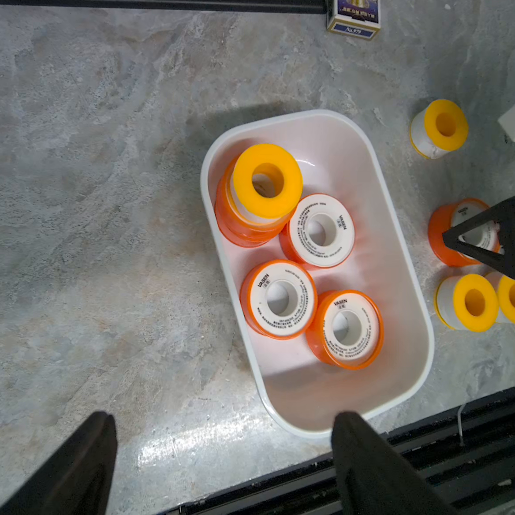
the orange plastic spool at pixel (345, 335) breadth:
71 mm.
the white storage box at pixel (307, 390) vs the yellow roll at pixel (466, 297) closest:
The white storage box.
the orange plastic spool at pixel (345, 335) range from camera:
308 mm.
